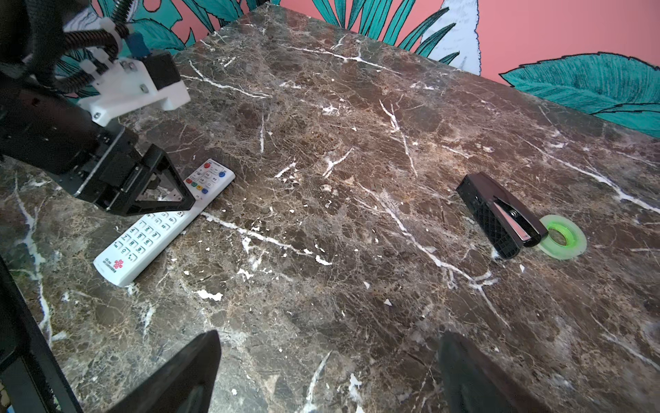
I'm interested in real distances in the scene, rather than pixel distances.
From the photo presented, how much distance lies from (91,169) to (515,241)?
0.408m

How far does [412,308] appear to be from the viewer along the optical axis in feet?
0.833

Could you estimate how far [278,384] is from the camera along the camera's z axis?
225mm

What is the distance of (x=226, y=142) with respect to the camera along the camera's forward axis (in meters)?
0.386

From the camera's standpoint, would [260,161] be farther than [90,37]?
Yes

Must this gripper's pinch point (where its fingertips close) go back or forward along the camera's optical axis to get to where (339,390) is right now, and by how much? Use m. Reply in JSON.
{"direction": "forward", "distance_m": 0.127}

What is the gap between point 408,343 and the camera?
0.238 metres

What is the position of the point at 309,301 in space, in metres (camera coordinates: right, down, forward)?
(-0.019, 0.092, 0.261)

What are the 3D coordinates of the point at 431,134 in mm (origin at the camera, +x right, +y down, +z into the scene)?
(172, -121, 379)

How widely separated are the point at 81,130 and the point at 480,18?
0.605 metres

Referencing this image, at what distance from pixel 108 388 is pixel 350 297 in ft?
0.840

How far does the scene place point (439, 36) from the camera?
1.585 feet

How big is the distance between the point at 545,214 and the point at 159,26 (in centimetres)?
81.3

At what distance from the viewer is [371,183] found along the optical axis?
33.6 cm

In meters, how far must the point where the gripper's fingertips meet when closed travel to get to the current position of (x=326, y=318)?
0.167

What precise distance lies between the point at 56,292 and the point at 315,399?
0.327m

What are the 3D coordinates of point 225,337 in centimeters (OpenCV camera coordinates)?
(-10.8, 12.3, 24.6)

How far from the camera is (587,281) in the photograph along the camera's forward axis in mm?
261

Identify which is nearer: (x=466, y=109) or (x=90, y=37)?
(x=90, y=37)

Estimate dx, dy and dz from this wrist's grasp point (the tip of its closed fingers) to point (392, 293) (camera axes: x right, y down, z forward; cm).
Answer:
(7.4, 3.4, 16.8)

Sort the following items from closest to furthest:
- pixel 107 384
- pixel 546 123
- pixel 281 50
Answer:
pixel 107 384, pixel 546 123, pixel 281 50

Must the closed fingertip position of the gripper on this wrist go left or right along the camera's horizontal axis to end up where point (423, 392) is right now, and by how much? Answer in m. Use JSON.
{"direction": "right", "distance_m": 0.092}

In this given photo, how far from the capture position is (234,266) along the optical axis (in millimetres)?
283

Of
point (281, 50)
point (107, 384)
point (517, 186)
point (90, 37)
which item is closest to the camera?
point (90, 37)

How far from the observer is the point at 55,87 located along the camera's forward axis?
17.6 centimetres

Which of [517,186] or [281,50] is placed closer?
[517,186]

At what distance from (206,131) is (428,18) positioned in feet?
1.596
